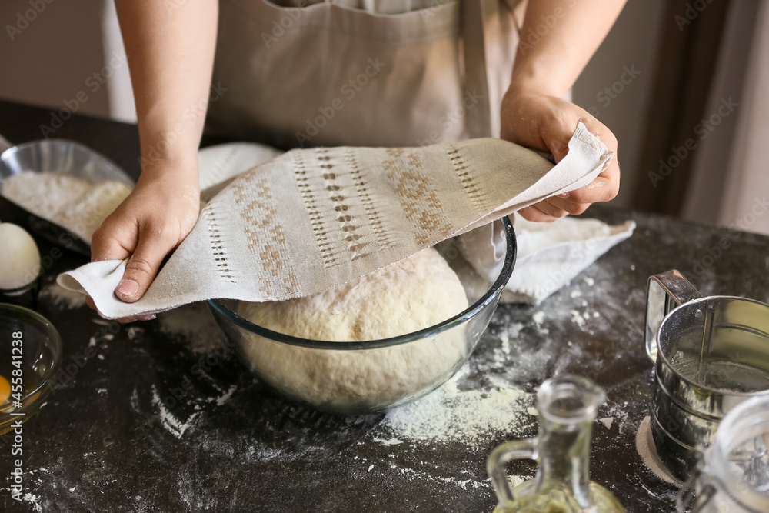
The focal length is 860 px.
<question>Tell me the actual length of the ball of dough near (359, 322). Tell me briefly.</question>
<answer>I make the ball of dough near (359, 322) about 17.8 centimeters.</answer>
<question>How far off is the linen kitchen towel near (343, 219) from the ball of dough near (359, 322)? Tell me briefly.</question>
<answer>Roughly 8.5 centimeters in a straight line.</answer>
